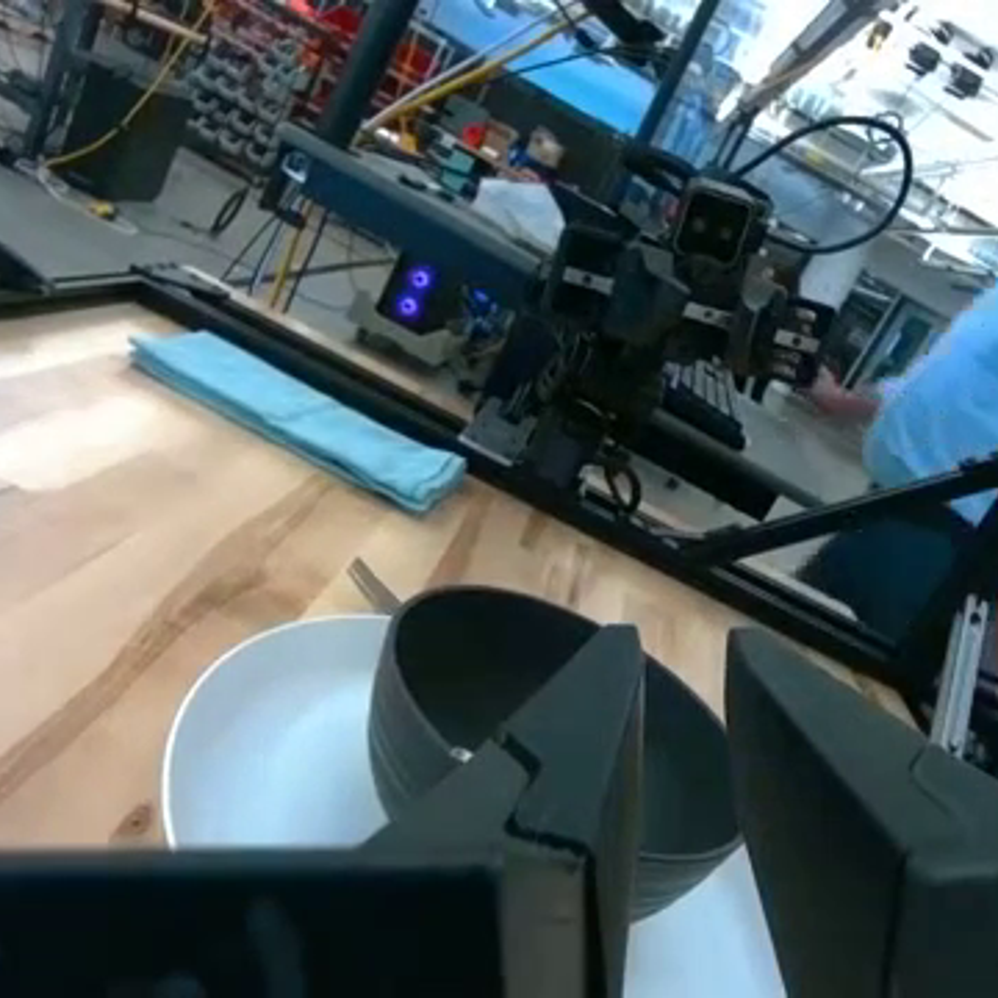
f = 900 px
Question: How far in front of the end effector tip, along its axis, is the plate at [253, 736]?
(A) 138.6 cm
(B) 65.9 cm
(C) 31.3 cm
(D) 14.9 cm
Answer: D

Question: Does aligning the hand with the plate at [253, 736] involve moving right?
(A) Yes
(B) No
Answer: B

